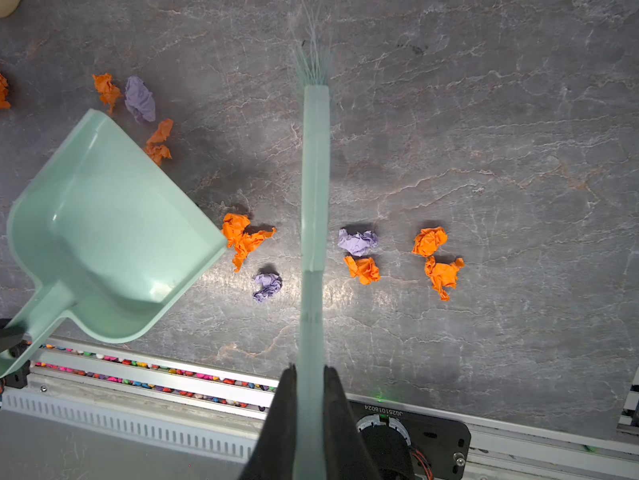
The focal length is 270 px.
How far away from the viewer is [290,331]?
0.325 metres

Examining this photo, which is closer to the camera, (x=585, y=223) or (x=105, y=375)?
(x=585, y=223)

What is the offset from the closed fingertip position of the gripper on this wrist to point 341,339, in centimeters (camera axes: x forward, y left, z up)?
(22.5, -3.1, -6.1)

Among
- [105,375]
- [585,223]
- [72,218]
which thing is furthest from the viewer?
[105,375]

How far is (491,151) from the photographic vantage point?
0.865 ft

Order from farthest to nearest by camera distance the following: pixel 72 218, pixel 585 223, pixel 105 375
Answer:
pixel 105 375 > pixel 585 223 > pixel 72 218

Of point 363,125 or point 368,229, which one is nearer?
point 363,125

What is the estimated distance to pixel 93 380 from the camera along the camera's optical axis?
0.376 m

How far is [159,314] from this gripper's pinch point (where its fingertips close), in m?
0.176

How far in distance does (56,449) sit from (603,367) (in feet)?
2.403

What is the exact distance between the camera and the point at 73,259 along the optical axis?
9.13 inches

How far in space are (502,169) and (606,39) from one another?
0.407ft

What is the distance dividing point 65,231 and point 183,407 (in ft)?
0.862

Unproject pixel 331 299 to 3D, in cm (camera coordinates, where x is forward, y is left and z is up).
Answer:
(31.2, -1.3, -6.4)

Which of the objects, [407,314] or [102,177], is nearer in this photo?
[102,177]

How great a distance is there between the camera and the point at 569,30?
0.781 feet

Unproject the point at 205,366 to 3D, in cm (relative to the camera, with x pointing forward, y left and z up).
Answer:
(35.2, 15.1, -15.5)

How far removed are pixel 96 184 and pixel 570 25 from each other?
1.441 ft

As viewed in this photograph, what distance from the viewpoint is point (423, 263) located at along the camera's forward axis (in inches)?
11.52

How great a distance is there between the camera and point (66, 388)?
0.381 metres

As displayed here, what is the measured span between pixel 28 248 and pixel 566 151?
47.7cm

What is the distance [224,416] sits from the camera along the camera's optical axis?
36.1 centimetres

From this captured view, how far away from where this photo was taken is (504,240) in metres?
0.280

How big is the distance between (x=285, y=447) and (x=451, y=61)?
0.994ft

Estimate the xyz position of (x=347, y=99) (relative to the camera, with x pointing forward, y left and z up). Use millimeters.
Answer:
(266, -28, 131)

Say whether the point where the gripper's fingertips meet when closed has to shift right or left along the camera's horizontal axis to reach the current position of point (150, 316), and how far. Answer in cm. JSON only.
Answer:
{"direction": "left", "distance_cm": 14.3}

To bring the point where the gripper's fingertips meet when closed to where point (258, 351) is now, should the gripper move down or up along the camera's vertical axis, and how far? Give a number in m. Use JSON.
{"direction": "down", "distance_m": 0.081}
